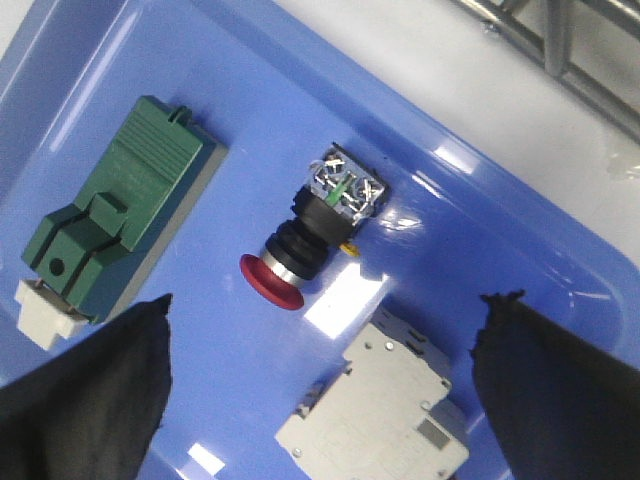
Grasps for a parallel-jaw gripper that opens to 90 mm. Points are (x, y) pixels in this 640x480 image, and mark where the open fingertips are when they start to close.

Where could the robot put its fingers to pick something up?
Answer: [[279, 194], [376, 271]]

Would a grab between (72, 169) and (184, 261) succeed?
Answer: Yes

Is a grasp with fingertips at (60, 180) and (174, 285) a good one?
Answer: Yes

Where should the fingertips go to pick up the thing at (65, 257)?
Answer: [[77, 187], [166, 260]]

